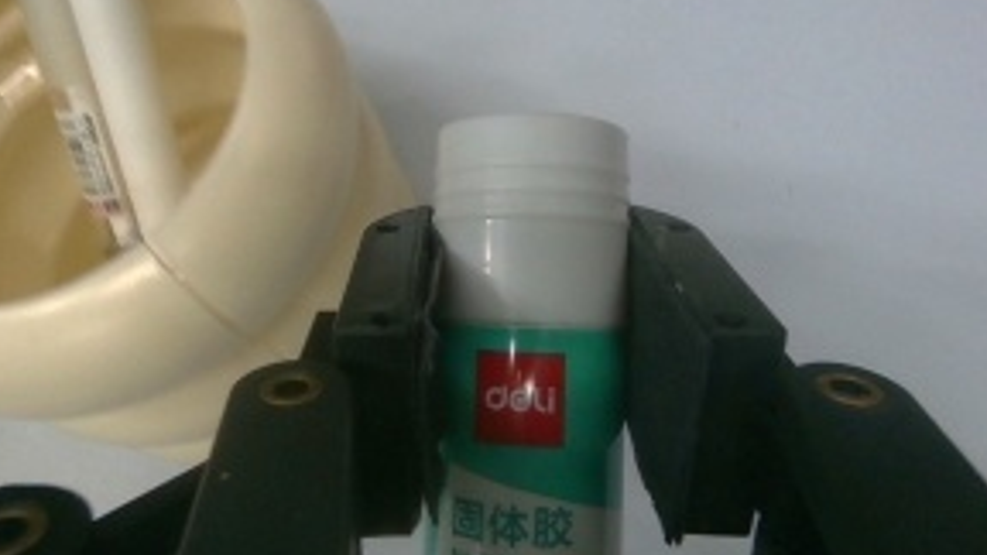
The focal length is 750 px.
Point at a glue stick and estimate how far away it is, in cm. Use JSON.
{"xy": [529, 200], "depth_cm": 8.8}
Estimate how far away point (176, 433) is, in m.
0.15
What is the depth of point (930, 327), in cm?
18.3
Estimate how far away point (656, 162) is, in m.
0.21
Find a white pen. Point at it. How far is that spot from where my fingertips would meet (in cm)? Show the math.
Where the fingertips would meet: at (509, 290), depth ≈ 11.2 cm
White pen: at (97, 18), depth ≈ 13.9 cm
Forward = object depth - fingertip depth = 13.9 - 11.2 = 2.7 cm
Right of the fingertips ≈ -7.5 cm
Down from the fingertips ≈ -4.9 cm
Total distance = √(forward² + right² + down²) = √(2.7² + (-7.5)² + (-4.9)²) = 9.4 cm
